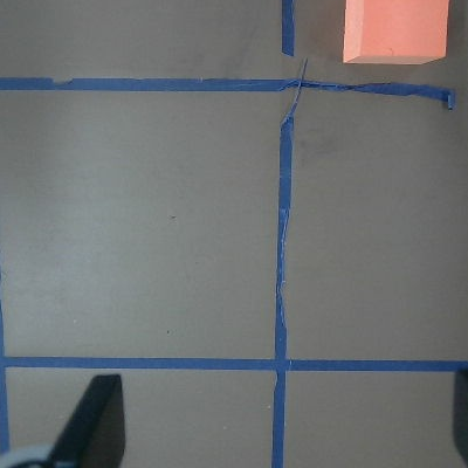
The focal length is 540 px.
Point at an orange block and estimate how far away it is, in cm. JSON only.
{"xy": [397, 5], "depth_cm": 37.2}
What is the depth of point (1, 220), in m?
0.458
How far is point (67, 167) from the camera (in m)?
0.451
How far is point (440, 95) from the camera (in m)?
0.440
